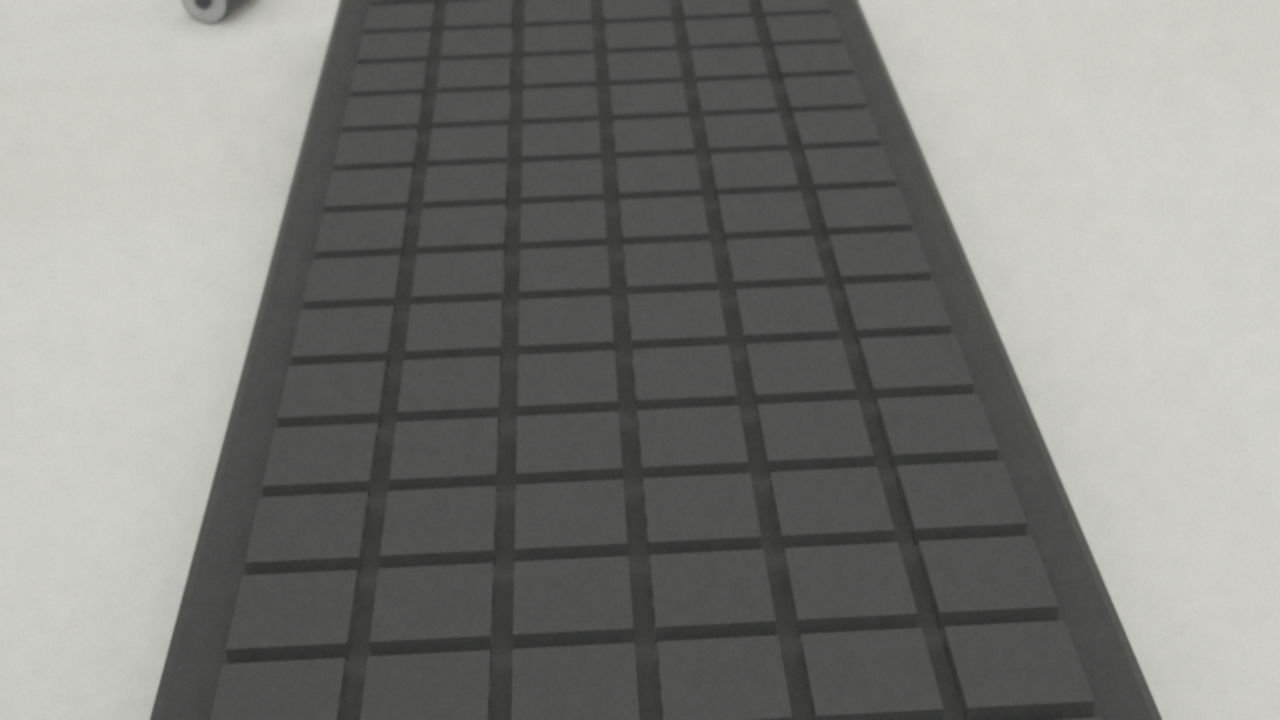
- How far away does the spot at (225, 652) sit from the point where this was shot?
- 25.2cm
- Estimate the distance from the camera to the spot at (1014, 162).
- 41.0cm
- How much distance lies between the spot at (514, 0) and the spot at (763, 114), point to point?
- 10.0cm
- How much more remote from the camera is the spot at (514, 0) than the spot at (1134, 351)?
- 12.7cm
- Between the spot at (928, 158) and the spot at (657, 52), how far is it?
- 6.6cm
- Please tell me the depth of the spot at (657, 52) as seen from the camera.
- 42.6cm
